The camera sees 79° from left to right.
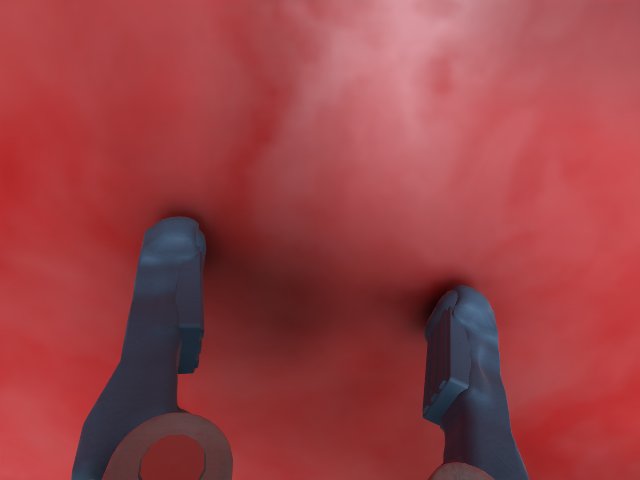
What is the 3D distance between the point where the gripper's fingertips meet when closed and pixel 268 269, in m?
0.018

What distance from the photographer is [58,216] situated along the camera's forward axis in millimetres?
114

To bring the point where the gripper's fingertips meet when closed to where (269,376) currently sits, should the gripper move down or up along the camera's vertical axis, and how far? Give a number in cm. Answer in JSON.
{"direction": "down", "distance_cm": 4.0}

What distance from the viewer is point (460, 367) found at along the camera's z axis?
0.094 m

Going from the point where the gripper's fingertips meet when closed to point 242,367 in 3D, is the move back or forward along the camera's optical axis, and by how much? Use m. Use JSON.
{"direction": "forward", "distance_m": 0.023}

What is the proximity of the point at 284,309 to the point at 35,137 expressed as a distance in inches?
3.39

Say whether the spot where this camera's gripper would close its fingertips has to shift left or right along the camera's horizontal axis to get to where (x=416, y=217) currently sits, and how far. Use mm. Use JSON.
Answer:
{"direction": "right", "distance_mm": 28}

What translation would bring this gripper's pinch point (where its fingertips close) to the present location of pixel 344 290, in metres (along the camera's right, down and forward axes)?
(0.007, 0.004, 0.005)

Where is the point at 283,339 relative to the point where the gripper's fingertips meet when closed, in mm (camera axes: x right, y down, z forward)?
(-14, 23, 16)

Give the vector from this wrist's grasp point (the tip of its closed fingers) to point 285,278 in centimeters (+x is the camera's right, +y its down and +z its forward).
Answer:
(-1.2, 0.0, 0.2)

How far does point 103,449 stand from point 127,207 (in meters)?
0.072

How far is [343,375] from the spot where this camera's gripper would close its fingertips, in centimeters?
4.7

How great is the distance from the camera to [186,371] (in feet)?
0.292

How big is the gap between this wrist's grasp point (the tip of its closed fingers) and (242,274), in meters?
0.026

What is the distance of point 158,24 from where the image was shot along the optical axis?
89mm

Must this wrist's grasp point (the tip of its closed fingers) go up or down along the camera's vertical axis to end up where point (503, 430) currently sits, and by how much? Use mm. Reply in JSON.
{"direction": "down", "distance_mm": 28}

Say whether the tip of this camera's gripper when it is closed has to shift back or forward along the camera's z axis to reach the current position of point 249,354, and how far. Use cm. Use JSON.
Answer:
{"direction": "forward", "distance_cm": 1.9}

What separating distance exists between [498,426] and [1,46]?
14.3 centimetres

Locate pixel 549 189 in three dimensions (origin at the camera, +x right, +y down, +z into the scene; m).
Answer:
(0.065, -0.014, 0.109)

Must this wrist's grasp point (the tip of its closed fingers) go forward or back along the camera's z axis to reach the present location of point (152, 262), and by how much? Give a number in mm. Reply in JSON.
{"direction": "back", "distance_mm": 27}
